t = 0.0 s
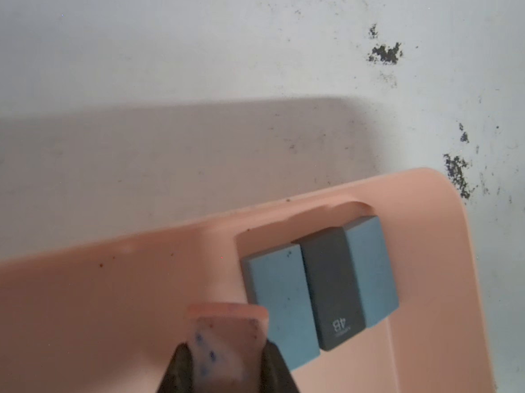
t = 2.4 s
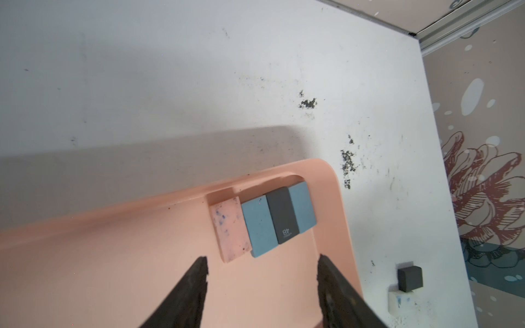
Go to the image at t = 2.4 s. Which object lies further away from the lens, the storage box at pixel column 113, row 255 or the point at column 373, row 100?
the point at column 373, row 100
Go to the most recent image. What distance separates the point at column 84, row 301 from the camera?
113 mm
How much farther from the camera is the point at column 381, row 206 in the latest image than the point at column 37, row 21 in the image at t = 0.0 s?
170 mm
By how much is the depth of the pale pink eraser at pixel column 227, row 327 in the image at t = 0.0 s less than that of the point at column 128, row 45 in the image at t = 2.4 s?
54 mm
